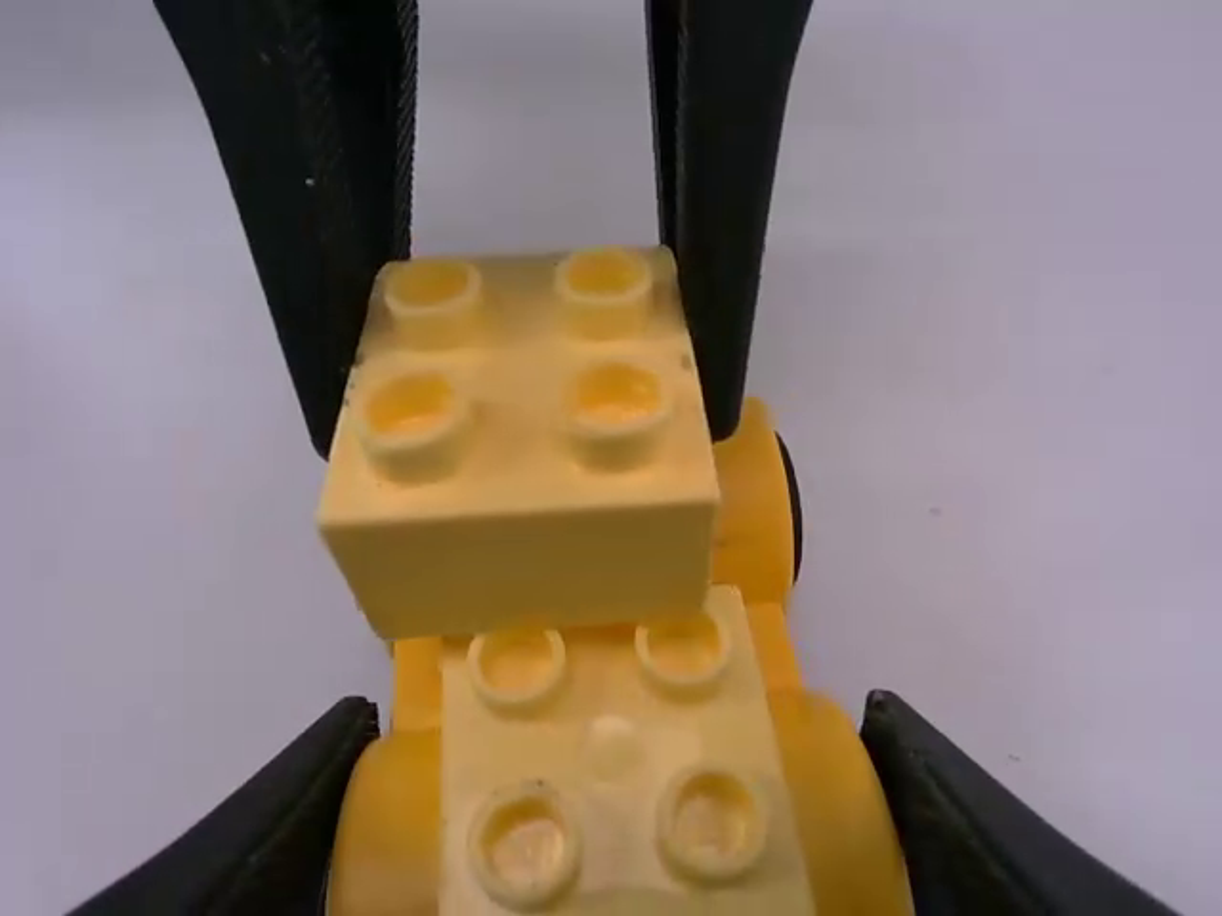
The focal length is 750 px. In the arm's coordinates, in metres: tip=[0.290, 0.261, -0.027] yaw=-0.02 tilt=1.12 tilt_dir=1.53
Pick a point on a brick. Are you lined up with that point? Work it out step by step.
Brick: pixel (522, 560)
Going straight down, the gripper lands at: (618, 741)
Offset right in the picture ≈ -0.009 m
Offset up in the picture ≈ 0.004 m
Picture right, in the arm's axes = (cos(yaw), sin(yaw)) = (cos(-0.02), sin(-0.02)) = (1.000, -0.020)
Picture up, in the arm's axes = (-sin(yaw), cos(yaw)) = (0.020, 1.000)
Move = offset right × picture right + offset up × picture up = -0.009 × (1.000, -0.020) + 0.004 × (0.020, 1.000) = (-0.009, 0.004) m
Goal = tip + move = (0.290, 0.261) + (-0.009, 0.004) = (0.281, 0.265) m
Distance to move = √((-0.009)² + 0.004²) = 0.010 m
Lined up (within 0.02 m)? 0.010 < 0.02, so yes
